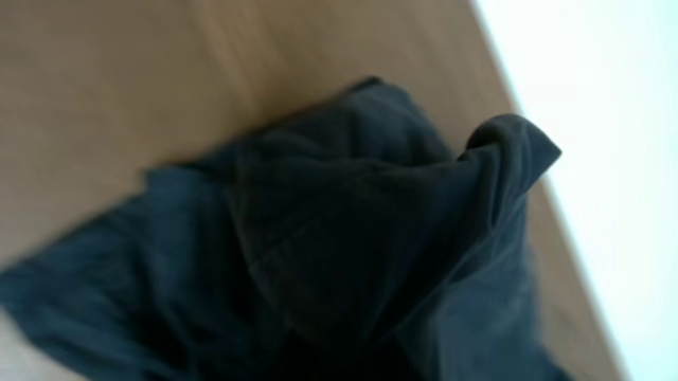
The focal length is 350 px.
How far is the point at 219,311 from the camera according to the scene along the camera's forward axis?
192 millimetres

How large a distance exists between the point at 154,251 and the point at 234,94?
115mm

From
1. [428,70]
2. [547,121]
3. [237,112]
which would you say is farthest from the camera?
[547,121]

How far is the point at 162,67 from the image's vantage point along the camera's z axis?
21.3 cm

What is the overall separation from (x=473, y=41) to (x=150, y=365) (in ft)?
1.51

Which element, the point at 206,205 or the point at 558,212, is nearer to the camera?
the point at 206,205

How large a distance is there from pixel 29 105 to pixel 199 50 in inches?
3.88

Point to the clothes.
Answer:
(350, 243)

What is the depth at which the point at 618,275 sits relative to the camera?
452mm

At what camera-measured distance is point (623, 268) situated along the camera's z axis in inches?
17.43

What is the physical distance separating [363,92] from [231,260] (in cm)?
18.0

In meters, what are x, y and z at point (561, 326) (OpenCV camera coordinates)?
(0.284, 0.174, 0.439)

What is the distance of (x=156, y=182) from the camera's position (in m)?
0.19

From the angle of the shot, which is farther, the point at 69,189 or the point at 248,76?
the point at 248,76

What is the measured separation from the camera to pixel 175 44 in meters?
0.22

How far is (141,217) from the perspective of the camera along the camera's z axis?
0.611 ft

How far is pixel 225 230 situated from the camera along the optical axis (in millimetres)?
203

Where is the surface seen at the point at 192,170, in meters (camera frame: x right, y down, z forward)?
(-0.089, -0.012, 0.204)
